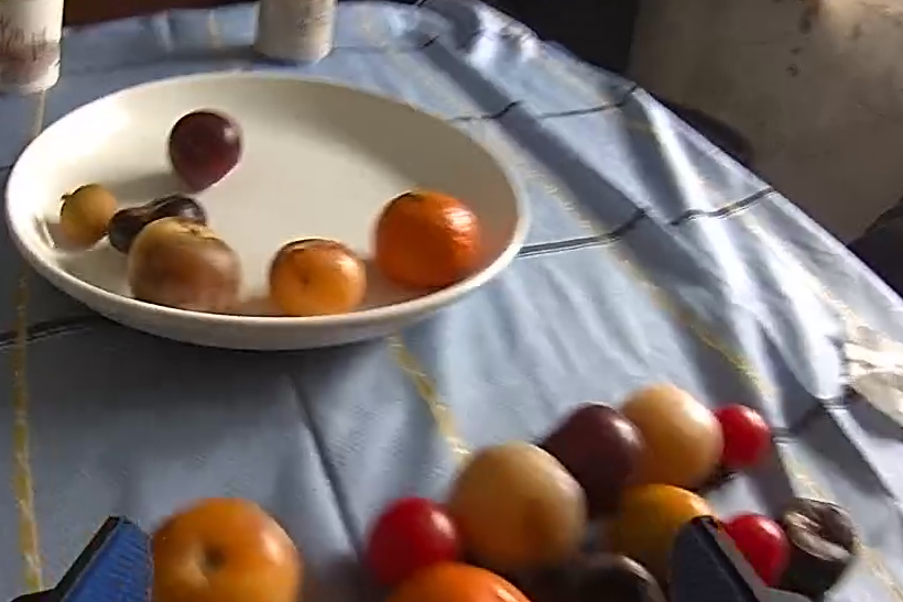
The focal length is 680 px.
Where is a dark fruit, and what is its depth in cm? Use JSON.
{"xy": [593, 444], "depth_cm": 22.0}
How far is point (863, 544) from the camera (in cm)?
23.8
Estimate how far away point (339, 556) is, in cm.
20.8
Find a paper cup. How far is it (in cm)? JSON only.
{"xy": [23, 7], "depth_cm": 39.2}
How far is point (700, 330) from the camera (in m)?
0.330
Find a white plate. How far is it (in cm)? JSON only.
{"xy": [323, 151], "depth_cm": 40.4}
